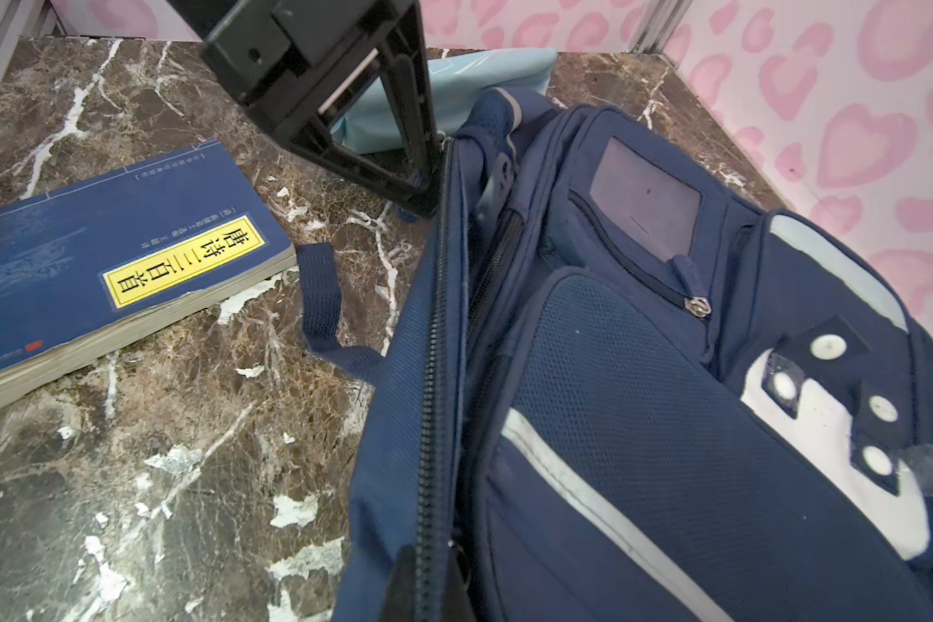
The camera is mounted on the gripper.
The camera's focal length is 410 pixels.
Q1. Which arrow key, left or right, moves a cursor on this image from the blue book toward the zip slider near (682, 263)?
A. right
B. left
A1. A.

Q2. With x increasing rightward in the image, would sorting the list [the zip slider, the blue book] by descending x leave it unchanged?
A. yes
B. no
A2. A.

